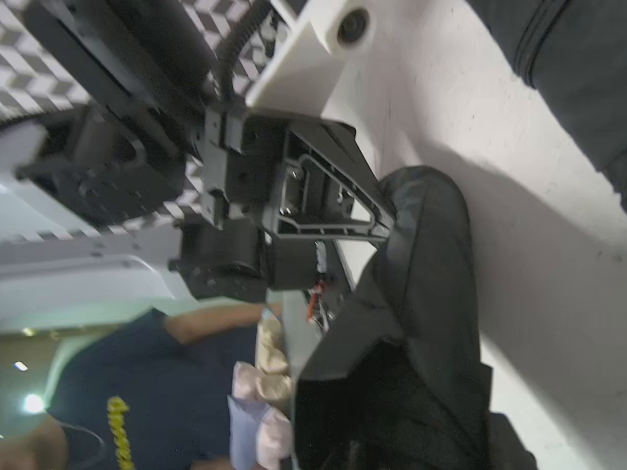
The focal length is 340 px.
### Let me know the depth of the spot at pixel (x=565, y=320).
10.5 centimetres from the camera.

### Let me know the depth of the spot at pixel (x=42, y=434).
88.8 centimetres from the camera.

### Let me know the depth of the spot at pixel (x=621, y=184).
6.4 centimetres from the camera.

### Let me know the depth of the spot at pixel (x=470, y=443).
7.2 centimetres from the camera.

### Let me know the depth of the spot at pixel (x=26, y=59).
54.2 centimetres from the camera.

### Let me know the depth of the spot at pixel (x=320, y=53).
19.6 centimetres from the camera.

